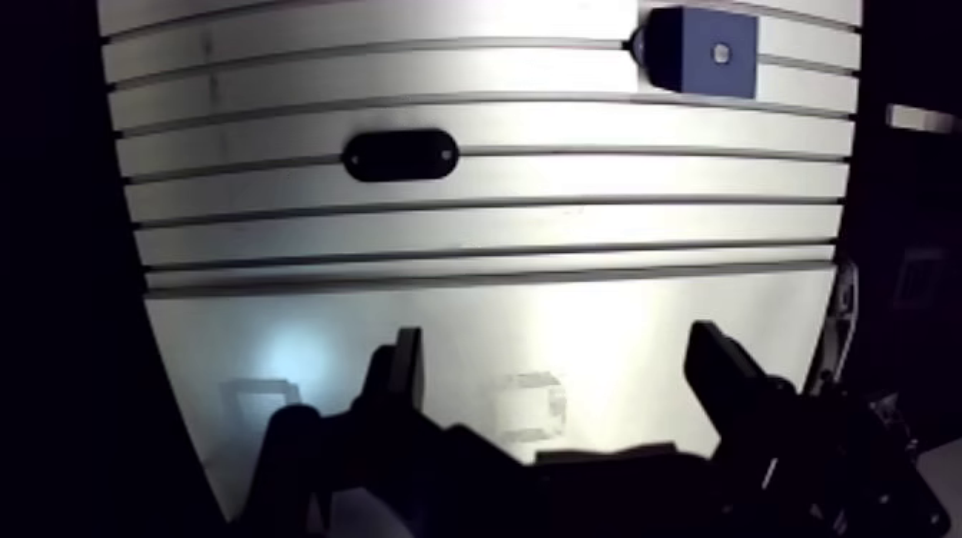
Q: Of the black oval fixture @ (388, 156) or the small round metallic bolt @ (719, 50), which one would someone be wrong to call the one on the right in this photo?
A: the small round metallic bolt
B: the black oval fixture
A: B
Q: In a horizontally flipped copy of this photo, which side would the small round metallic bolt @ (719, 50) be on compared with the black oval fixture @ (388, 156), right or left?
A: left
B: right
A: A
